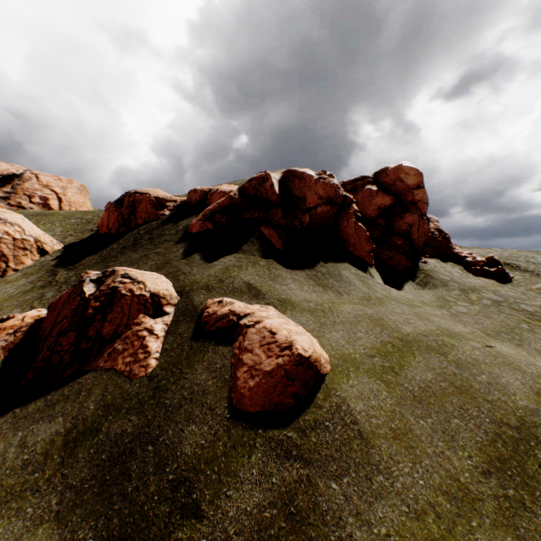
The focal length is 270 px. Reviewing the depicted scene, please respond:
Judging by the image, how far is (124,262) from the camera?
1608 cm

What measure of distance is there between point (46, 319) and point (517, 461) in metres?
16.3

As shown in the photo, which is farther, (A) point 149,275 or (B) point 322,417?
(A) point 149,275

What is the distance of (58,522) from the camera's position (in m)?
5.68

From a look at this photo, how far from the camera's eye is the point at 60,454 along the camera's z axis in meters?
6.82

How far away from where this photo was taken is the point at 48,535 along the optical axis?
5.51 m

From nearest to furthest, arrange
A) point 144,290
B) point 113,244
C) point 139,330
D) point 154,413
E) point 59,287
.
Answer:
1. point 154,413
2. point 139,330
3. point 144,290
4. point 59,287
5. point 113,244

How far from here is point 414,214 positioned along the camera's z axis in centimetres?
2250

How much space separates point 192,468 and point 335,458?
10.0 ft

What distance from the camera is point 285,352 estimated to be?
286 inches

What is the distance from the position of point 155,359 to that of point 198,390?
2143 millimetres

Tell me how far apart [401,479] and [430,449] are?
1257mm

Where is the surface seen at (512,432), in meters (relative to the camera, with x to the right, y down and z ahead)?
(6.21, 4.15, 6.94)

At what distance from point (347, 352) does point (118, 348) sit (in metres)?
7.66

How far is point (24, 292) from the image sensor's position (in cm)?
1548

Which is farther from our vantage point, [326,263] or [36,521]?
[326,263]

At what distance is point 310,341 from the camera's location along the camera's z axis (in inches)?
315

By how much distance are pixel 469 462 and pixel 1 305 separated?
819 inches

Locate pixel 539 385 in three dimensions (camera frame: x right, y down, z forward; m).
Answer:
(8.52, 3.63, 8.56)

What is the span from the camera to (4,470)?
6.68 m

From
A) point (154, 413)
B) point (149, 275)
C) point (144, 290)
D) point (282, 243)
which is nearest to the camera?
point (154, 413)

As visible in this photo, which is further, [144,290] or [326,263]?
[326,263]

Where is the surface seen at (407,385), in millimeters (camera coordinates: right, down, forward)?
(3932, 3303, 7742)
